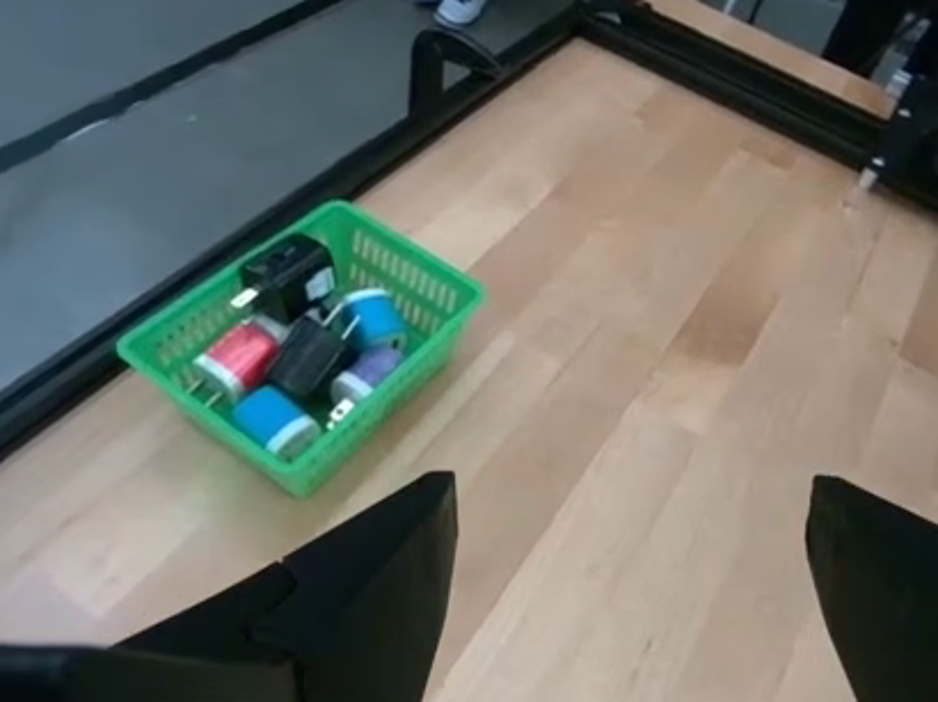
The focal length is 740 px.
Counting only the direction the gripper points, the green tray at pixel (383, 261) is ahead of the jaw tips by 33.8 cm.
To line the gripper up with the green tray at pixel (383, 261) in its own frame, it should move 11.6 cm left and 3.1 cm down.
